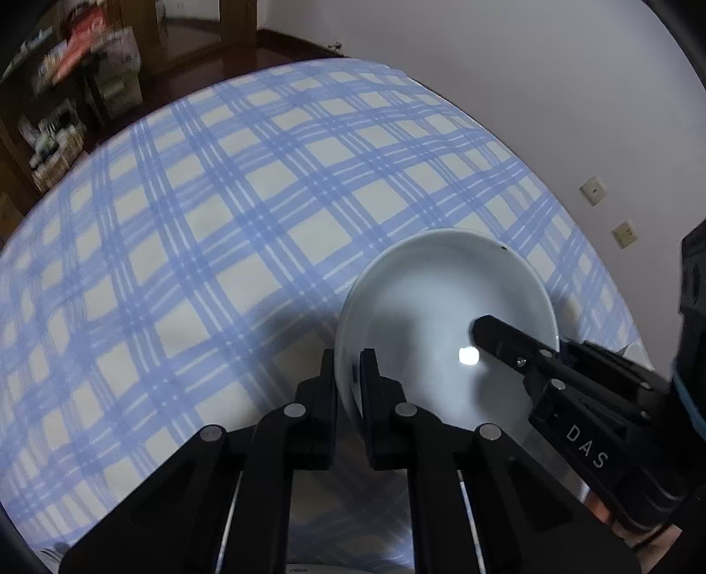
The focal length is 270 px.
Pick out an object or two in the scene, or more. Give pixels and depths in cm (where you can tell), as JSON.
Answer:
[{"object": "plain wall", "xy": [485, 66]}, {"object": "blue checked tablecloth", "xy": [220, 220], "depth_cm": 15.9}]

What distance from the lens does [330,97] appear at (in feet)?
0.743

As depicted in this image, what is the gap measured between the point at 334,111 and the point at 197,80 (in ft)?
4.763

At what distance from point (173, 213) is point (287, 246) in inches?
3.54

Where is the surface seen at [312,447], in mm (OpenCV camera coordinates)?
(-10, 44, 66)

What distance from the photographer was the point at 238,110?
0.664 feet

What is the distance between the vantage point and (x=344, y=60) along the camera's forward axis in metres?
0.296

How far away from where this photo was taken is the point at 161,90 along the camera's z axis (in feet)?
2.957

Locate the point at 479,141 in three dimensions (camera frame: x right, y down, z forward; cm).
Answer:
(15.1, -17.0, 25.7)

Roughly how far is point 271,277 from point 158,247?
84 mm

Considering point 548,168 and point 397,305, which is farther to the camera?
point 548,168

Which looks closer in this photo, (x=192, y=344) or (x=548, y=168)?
(x=192, y=344)

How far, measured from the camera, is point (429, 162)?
0.688ft

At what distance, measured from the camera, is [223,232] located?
0.157 metres

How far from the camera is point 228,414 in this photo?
0.394 ft

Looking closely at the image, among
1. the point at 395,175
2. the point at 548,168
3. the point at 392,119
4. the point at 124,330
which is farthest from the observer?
the point at 548,168

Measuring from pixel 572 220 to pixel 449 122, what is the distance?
0.201 meters

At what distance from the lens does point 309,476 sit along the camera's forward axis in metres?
0.114
